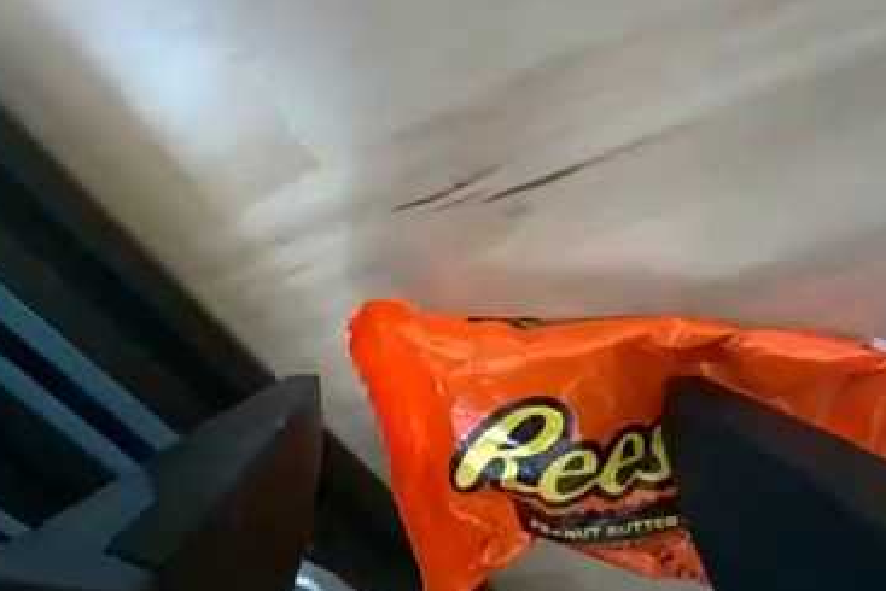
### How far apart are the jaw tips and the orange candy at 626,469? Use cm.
1.8 cm.

